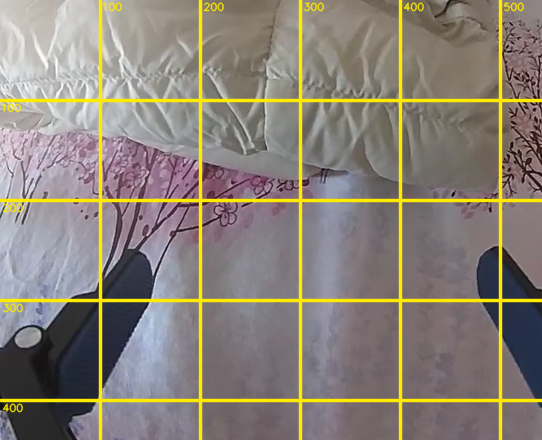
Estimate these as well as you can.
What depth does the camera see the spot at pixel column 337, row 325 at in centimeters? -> 14.7
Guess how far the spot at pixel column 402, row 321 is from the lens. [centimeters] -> 14.2
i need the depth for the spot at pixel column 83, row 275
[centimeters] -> 17.5
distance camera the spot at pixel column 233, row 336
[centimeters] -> 15.2
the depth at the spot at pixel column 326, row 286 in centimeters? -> 15.3
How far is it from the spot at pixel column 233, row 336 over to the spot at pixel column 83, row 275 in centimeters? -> 8.0
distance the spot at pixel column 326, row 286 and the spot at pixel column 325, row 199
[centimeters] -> 3.7
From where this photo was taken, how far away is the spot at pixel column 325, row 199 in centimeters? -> 16.7
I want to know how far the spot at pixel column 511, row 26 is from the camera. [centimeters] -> 17.8
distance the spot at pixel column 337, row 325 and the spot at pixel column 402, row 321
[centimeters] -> 2.5
